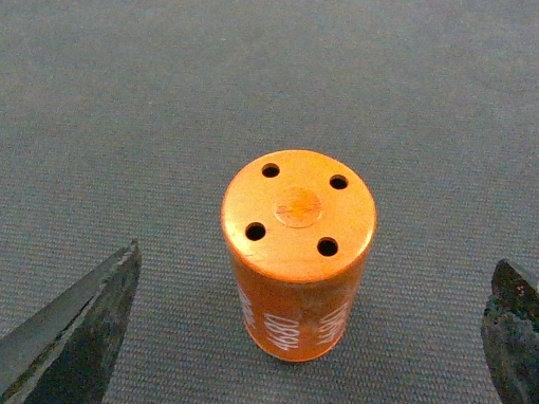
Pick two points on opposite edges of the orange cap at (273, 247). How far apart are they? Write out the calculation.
True size ≈ 4.1 cm
Edge pixels: (223, 232), (360, 275)
Apparent size = √((360 − 223)² + (275 − 232)²) = 144 px
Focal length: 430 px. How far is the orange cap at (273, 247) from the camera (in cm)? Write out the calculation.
Distance = focal length × true size ÷ apparent size = 430 × 4.1 ÷ 144 = 12.2 cm
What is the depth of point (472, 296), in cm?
18.5
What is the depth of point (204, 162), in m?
0.24
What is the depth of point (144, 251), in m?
0.21
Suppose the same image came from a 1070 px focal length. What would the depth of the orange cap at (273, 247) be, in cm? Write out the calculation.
Distance = focal length × true size ÷ apparent size = 1070 × 4.1 ÷ 144 = 30.5 cm
